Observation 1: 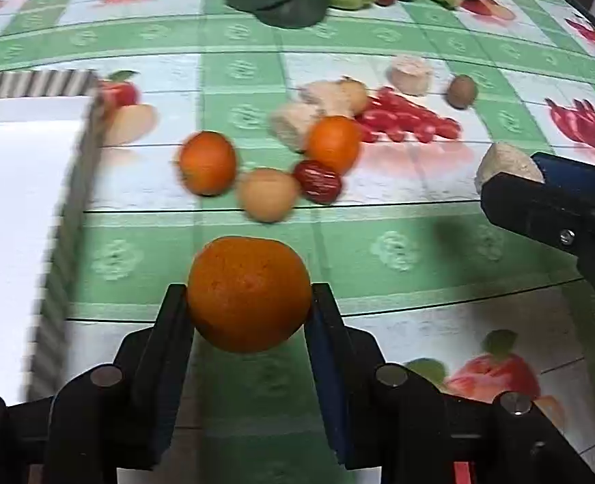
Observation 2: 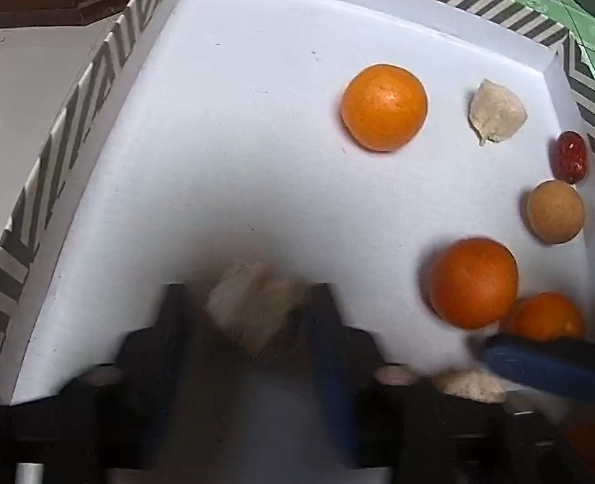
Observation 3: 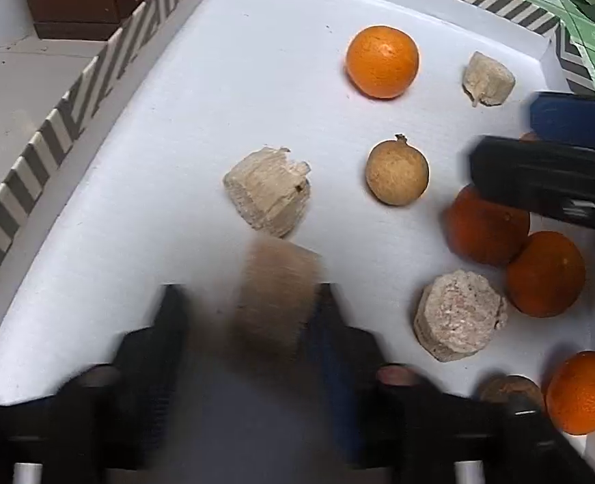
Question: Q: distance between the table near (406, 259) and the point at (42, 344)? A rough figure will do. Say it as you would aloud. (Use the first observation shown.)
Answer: seven inches

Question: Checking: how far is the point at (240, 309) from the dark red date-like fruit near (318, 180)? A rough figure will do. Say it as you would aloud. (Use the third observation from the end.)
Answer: four inches

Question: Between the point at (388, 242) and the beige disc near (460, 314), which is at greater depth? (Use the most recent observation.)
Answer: the point at (388, 242)

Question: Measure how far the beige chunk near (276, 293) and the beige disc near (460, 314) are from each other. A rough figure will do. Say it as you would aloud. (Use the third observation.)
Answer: two inches

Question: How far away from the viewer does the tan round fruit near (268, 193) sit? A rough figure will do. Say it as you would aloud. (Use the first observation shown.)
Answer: eight inches

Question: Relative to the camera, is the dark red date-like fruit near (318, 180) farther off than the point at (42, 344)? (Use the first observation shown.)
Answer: yes

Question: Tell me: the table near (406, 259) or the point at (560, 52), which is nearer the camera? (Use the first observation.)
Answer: the table near (406, 259)

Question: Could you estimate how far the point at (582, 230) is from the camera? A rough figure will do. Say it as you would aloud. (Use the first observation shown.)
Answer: four inches

